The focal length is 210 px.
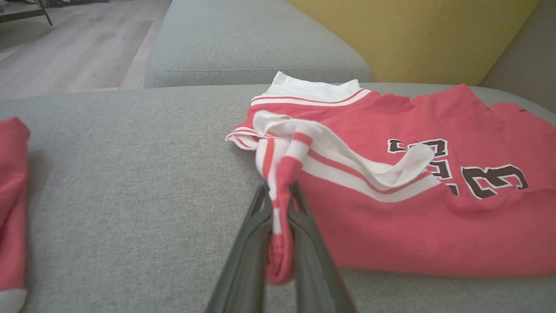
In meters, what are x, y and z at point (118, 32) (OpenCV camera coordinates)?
(-1.169, -0.981, 1.496)

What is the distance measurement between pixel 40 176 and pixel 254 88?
24.9 cm

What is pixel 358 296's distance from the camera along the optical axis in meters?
0.12

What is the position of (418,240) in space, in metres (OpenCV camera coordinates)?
(0.089, 0.047, 0.132)

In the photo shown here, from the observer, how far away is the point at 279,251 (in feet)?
0.26

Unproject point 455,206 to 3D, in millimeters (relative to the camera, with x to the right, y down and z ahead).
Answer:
(134, 30, 156)

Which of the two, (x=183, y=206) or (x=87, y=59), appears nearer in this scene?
(x=183, y=206)

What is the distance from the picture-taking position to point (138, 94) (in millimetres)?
276

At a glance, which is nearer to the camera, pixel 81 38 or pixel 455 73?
pixel 455 73

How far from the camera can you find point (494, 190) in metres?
0.19

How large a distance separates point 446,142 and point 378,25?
506mm

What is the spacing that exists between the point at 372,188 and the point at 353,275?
0.06 metres

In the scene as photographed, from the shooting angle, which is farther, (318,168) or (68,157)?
(68,157)

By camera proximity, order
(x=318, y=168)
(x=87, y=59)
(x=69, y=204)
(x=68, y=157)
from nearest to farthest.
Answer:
1. (x=318, y=168)
2. (x=69, y=204)
3. (x=68, y=157)
4. (x=87, y=59)

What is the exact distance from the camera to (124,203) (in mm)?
151

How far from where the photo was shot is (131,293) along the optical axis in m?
0.12

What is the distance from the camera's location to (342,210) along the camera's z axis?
124mm

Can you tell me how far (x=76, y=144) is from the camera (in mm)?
191

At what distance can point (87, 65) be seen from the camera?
1091 mm

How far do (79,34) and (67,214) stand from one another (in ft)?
6.70

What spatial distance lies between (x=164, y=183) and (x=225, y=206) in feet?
0.18

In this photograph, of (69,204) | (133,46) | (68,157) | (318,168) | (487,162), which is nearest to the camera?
(318,168)

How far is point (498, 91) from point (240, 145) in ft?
2.06
